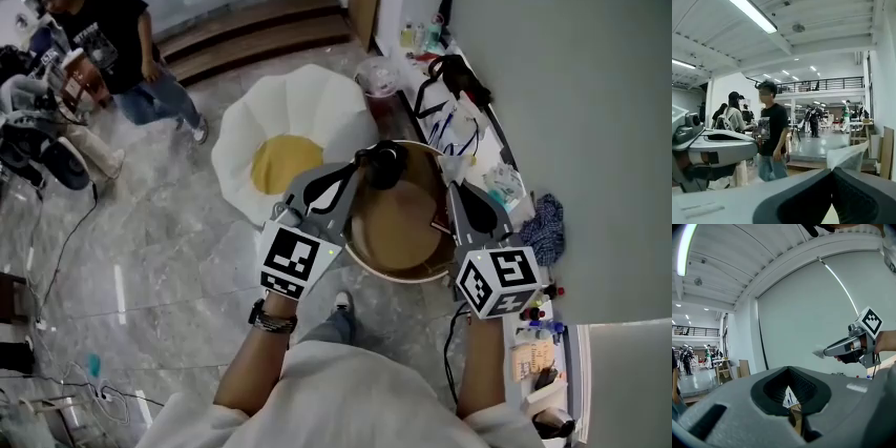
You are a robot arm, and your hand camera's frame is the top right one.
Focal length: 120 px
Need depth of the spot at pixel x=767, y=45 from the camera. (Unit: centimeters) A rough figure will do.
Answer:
294
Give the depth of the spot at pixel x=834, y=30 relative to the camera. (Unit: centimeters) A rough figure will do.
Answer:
202
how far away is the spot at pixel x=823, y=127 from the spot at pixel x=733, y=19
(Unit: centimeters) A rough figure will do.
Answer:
392
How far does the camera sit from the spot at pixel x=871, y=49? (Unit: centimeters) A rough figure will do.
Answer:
197
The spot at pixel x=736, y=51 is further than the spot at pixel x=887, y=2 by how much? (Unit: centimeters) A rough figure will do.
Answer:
242
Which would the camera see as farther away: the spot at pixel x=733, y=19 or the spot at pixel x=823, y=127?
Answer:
spot at pixel x=823, y=127
